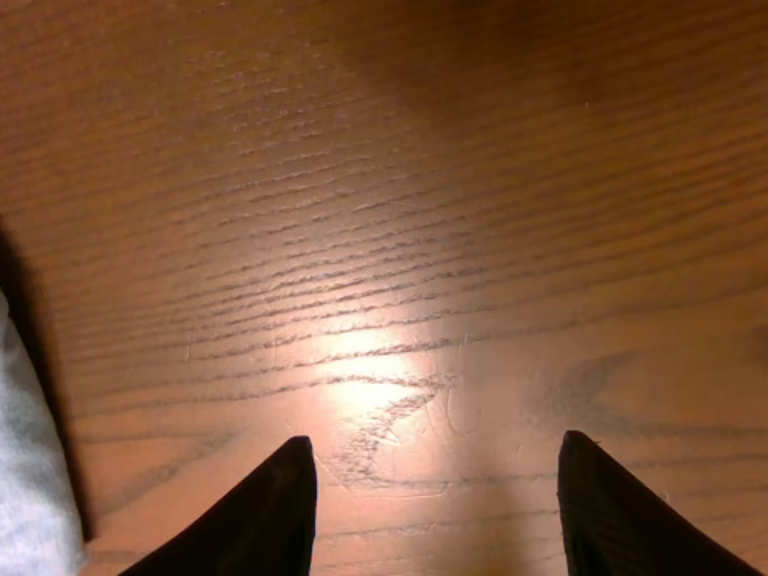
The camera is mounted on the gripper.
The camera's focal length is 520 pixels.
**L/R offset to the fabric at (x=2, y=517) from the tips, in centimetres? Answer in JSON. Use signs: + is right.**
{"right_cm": -19}

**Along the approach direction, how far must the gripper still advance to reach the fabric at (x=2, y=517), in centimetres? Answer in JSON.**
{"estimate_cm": 9}

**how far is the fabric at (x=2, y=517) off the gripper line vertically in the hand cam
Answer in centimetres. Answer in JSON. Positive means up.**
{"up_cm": -12}

